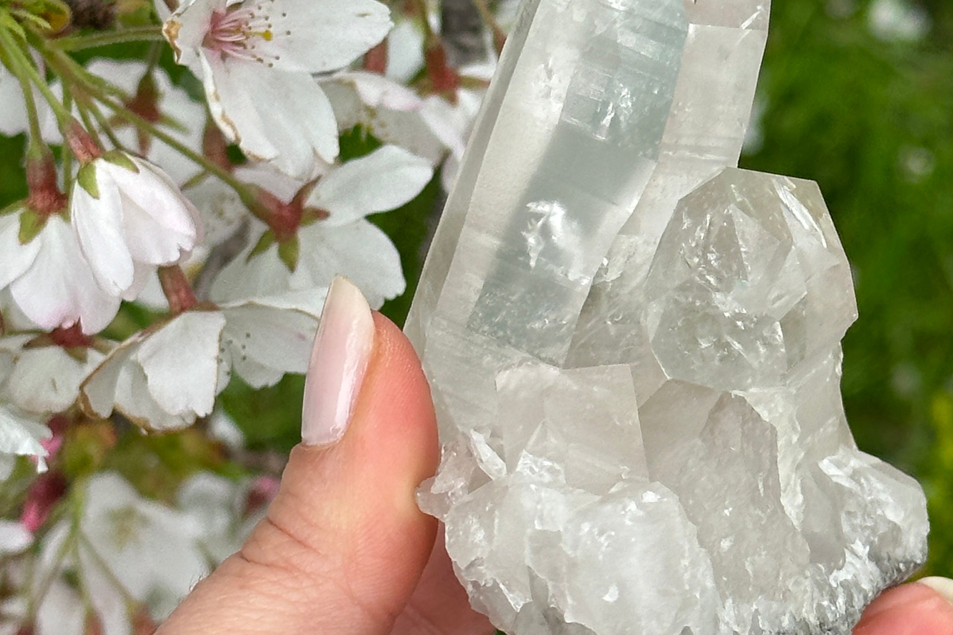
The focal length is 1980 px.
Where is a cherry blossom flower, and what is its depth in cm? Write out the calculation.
Pixel: (204, 359)
Endpoints: (84, 403), (321, 312)
Size in pixels = sqrt((321 - 84)**2 + (403 - 312)**2) = 254 px
Real size ~ 3.2 cm
Depth = focal length * real size / size in pixels = 1980 * 3.2 / 254 = 24.9 cm
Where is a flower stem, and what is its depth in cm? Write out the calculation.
Pixel: (185, 152)
Endpoints: (99, 97), (257, 203)
Size in pixels = sqrt((257 - 99)**2 + (203 - 97)**2) = 190 px
Real size ~ 2.5 cm
Depth = focal length * real size / size in pixels = 1980 * 2.5 / 190 = 26.1 cm
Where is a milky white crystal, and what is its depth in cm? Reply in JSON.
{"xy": [647, 314], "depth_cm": 25.9}
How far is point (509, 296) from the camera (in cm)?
25.9
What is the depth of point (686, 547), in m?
0.254
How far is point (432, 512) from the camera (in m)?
0.258
